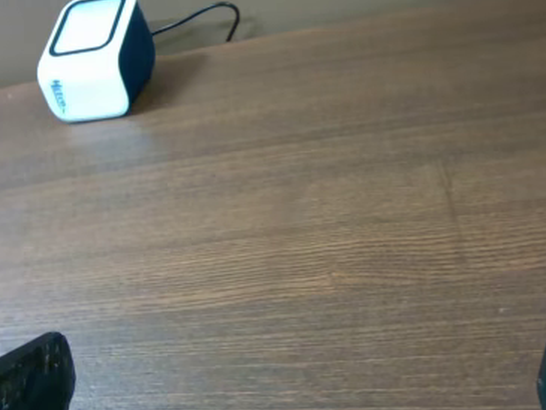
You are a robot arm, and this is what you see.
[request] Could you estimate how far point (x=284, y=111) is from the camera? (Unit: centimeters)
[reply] Approximately 42.6 cm.
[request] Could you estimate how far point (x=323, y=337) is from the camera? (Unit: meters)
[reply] It's 0.250 m away.
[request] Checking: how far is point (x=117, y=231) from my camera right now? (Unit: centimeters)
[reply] Roughly 35.7 cm from the viewpoint.
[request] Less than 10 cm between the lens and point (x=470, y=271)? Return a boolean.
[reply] false
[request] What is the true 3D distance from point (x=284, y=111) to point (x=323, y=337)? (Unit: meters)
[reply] Just about 0.231 m.
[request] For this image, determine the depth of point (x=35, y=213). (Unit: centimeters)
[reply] The depth is 40.0 cm.
